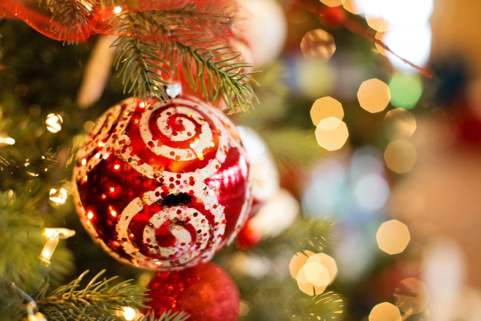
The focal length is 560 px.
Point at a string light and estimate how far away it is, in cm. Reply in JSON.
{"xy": [53, 241], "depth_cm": 25.3}
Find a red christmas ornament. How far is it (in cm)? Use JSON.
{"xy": [163, 183], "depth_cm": 25.4}
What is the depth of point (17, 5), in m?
0.251
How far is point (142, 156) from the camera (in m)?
0.255
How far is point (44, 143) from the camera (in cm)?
32.6
